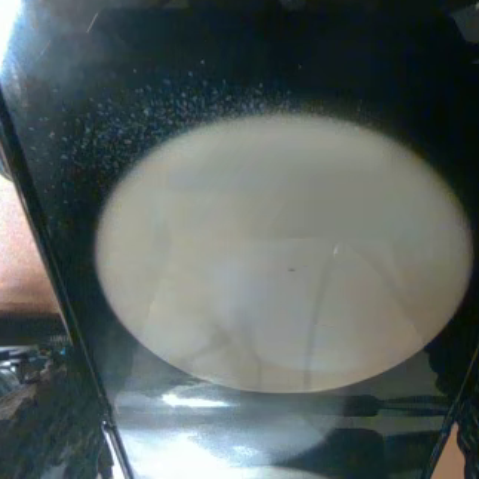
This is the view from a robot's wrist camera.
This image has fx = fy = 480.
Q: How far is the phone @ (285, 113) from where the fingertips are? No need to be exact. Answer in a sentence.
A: The phone @ (285, 113) sits 2in from the gripper's fingertips.
